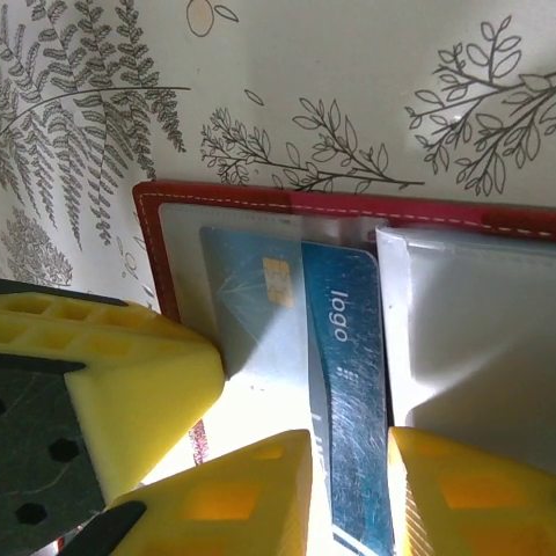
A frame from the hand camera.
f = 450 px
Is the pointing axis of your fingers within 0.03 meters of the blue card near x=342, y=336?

Yes.

